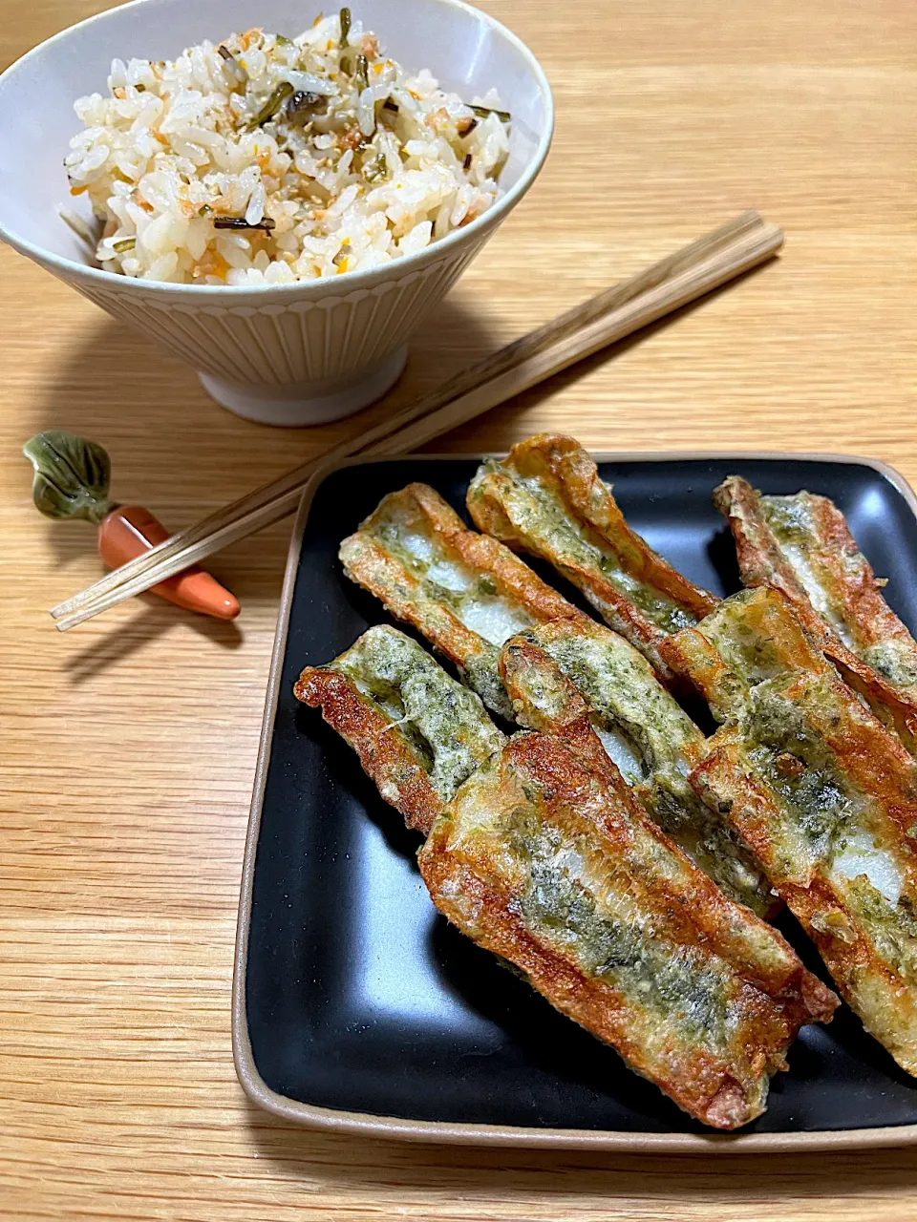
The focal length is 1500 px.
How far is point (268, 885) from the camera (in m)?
0.269
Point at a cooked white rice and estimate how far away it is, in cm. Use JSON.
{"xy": [280, 160], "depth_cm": 31.5}
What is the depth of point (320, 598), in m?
0.308
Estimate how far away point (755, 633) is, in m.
0.279
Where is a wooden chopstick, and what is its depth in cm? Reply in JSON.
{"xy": [458, 398], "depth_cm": 34.9}
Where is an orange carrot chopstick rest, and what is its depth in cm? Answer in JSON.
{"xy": [117, 524], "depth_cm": 32.6}
